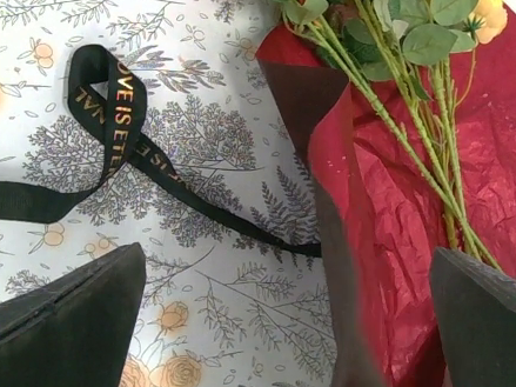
how far till the fingertips are even with the black ribbon at pixel <111, 114>
Spell it out.
Answer:
one hundred sixty-seven millimetres
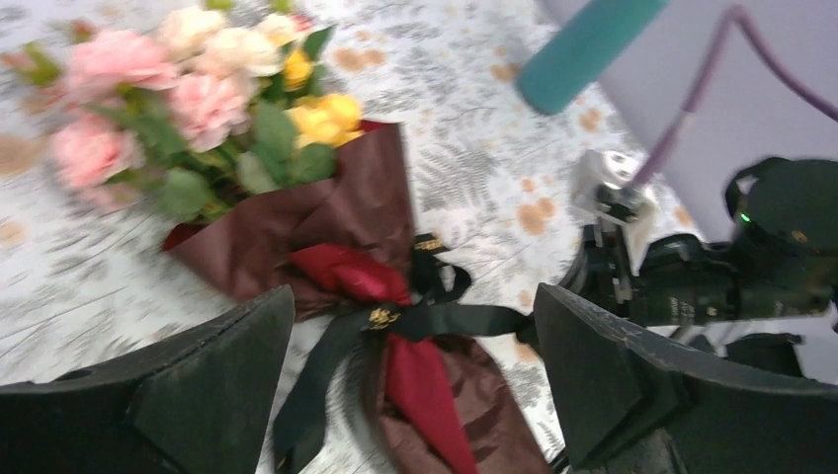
how far till the fingertips are even with the black ribbon at pixel <435, 316>
Spell it out.
Answer:
ninety-four millimetres
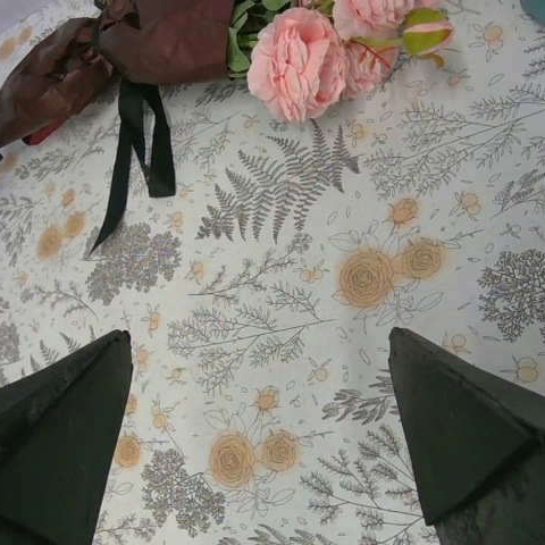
how far till the fingertips are even with the black ribbon at pixel <132, 116>
Spell it out.
Answer:
three hundred eighty millimetres
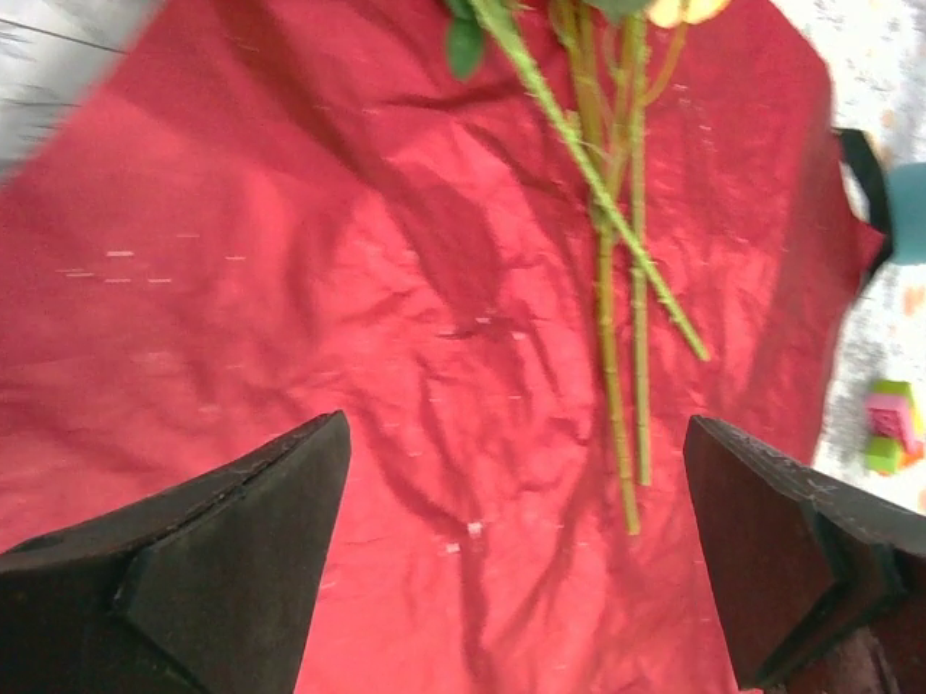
how far till the fingertips are even with the stem at pixel <517, 57>
Spell it out.
Answer:
two hundred three millimetres
